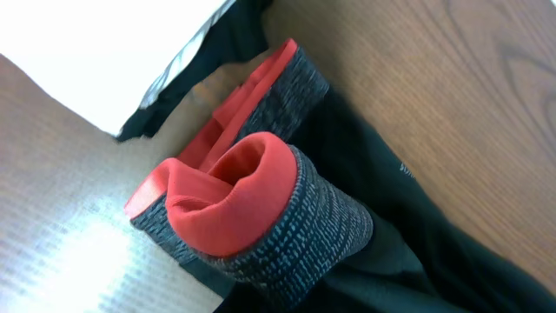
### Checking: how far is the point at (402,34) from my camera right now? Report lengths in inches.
Approx. 10.9 in

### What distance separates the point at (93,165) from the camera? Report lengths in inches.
Approx. 7.9 in

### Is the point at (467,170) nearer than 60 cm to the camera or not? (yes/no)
Yes

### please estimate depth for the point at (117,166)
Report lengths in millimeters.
Approx. 206 mm

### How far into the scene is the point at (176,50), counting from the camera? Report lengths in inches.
Approx. 6.2 in

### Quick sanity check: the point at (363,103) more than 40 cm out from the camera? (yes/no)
No

